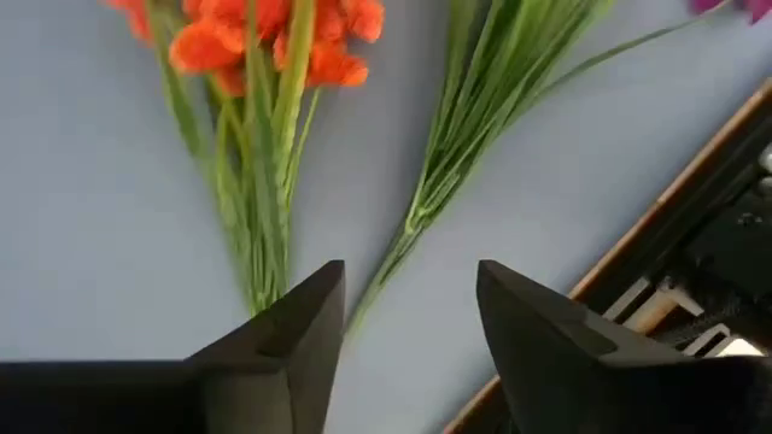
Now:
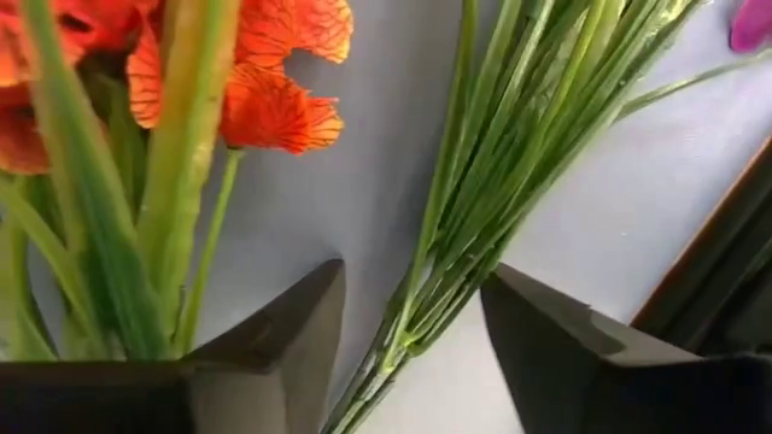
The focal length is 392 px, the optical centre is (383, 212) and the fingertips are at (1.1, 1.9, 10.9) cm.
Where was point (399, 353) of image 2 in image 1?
[420, 221]
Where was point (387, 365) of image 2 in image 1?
[412, 227]
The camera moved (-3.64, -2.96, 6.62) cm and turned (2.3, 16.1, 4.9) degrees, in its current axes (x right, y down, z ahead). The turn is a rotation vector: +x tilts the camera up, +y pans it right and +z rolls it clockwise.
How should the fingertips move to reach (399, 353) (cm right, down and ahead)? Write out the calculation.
In image 1: (420, 221)
Lens distortion: small
Without the rotation = (420, 221) rotated by (-2.3, -16.1, -4.9) degrees = (310, 239)
Parallax in y = 239 - 353 = -114 px
Pixels from centre = 239 - 212 = 27 px
Depth = (focal length * move down - pixels from centre * move ahead) / parallax = (392 * (-2.96) - 27 * 6.62) / (-114) = (-1160.32 - 178.74) / (-114) = -1339.06 / (-114) = 11.7 cm
Right of the camera = (x - centre x) * depth / focal length = (399 - 383) * 11.7 / 392 = 0.5 cm
Down from the camera = (y - centre y) * depth / focal length = (353 - 212) * 11.7 / 392 = 4.2 cm
Offset = (right, down, depth) - fingertips = (0.5, 4.2, 11.7) - (1.1, 1.9, 10.9) = (-0.6, 2.3, 0.8) cm
Between the fingers? no
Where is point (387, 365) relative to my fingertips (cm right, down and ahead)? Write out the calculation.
In image 1: (412, 227)
Lens distortion: small
Without the rotation = (412, 227) rotated by (-2.3, -16.1, -4.9) degrees = (303, 246)
Parallax in y = 246 - 365 = -119 px
Pixels from centre = 246 - 212 = 34 px
Depth = (focal length * move down - pixels from centre * move ahead) / parallax = (392 * (-2.96) - 34 * 6.62) / (-119) = (-1160.32 - 225.08) / (-119) = -1385.4 / (-119) = 11.6 cm
Right of the camera = (x - centre x) * depth / focal length = (387 - 383) * 11.6 / 392 = 0.1 cm
Down from the camera = (y - centre y) * depth / focal length = (365 - 212) * 11.6 / 392 = 4.5 cm
Offset = (right, down, depth) - fingertips = (0.1, 4.5, 11.6) - (1.1, 1.9, 10.9) = (-1.0, 2.6, 0.7) cm
Between the fingers? no
